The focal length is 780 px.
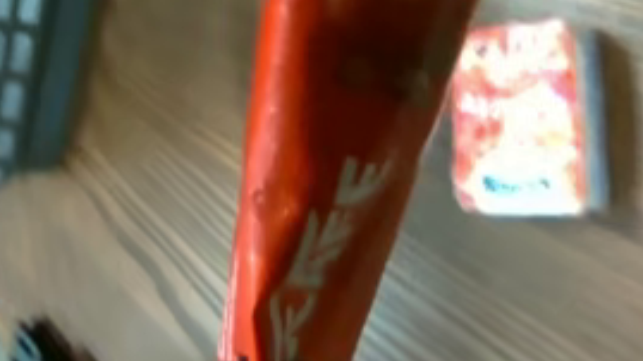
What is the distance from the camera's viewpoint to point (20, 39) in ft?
1.72

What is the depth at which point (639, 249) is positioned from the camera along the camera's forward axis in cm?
29.9

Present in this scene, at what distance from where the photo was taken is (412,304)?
0.37 m

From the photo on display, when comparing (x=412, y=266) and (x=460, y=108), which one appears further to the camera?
(x=412, y=266)

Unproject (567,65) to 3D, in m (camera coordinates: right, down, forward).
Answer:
(0.089, -0.042, 0.286)

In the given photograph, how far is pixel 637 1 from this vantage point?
0.30 metres

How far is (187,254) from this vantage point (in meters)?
0.48

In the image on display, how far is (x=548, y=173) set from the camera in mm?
294

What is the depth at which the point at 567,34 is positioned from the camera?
28.8 cm

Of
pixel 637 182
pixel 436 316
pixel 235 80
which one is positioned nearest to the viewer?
pixel 637 182

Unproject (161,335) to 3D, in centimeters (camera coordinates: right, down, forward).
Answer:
(-10.4, 10.0, 50.5)

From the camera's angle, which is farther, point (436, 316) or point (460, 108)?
point (436, 316)

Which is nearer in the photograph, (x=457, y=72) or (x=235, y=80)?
(x=457, y=72)

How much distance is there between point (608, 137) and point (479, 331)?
10.0 centimetres

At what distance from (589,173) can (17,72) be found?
1.319ft

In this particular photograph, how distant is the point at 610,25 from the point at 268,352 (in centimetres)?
25.9

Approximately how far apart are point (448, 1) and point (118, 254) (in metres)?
0.49

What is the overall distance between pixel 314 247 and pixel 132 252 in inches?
18.06

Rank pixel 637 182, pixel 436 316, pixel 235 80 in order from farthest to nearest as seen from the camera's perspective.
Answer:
pixel 235 80, pixel 436 316, pixel 637 182

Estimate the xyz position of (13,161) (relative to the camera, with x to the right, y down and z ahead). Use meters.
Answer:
(-0.230, -0.014, 0.563)

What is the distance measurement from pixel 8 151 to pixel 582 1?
417mm

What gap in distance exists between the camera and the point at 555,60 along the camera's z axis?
0.29m

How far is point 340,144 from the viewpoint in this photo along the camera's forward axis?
0.08m
